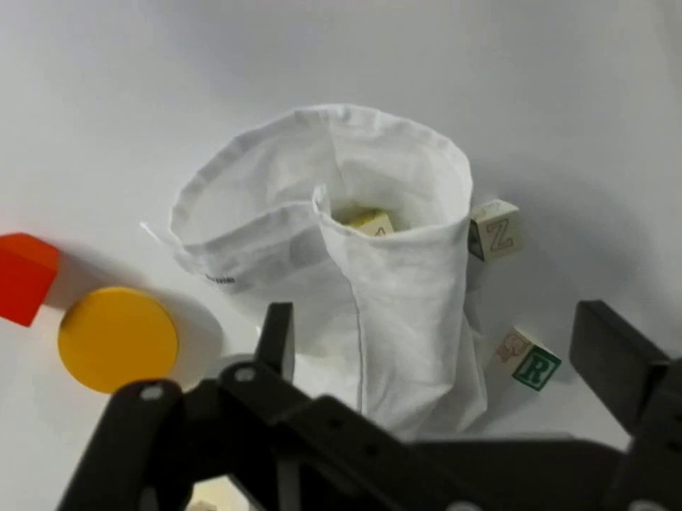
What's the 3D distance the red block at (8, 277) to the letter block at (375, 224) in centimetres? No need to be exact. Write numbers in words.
Twenty-one centimetres.

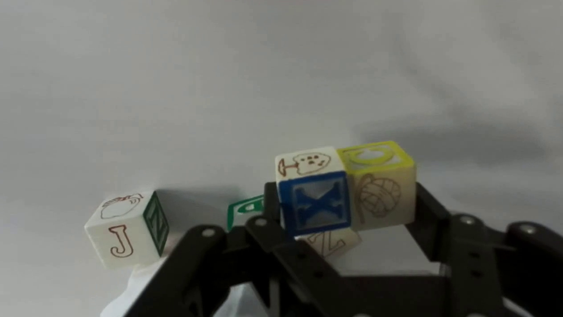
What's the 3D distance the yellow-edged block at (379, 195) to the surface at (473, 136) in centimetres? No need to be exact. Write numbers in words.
Eleven centimetres.

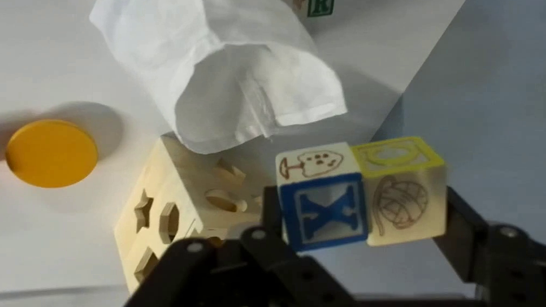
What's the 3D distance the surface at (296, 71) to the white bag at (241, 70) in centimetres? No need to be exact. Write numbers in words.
Five centimetres.

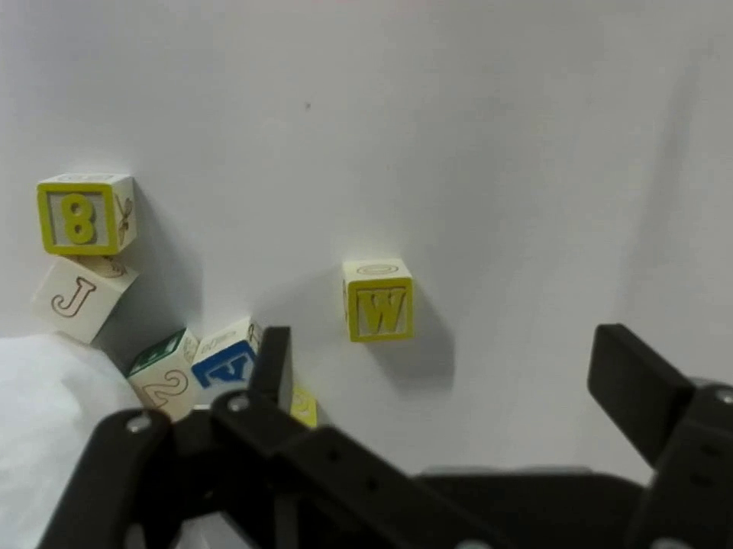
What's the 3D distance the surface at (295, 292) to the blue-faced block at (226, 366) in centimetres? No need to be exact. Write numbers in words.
Five centimetres.

